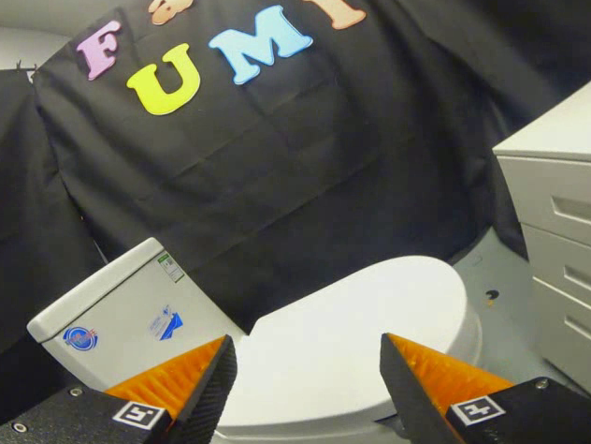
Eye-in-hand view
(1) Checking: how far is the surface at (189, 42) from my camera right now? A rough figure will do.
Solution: 101 centimetres
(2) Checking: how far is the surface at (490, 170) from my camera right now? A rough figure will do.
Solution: 105 centimetres
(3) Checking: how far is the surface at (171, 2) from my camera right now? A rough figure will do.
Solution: 99 centimetres
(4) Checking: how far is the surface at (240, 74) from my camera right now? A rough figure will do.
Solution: 104 centimetres
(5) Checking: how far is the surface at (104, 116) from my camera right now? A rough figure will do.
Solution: 103 centimetres
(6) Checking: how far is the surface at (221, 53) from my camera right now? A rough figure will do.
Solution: 103 centimetres
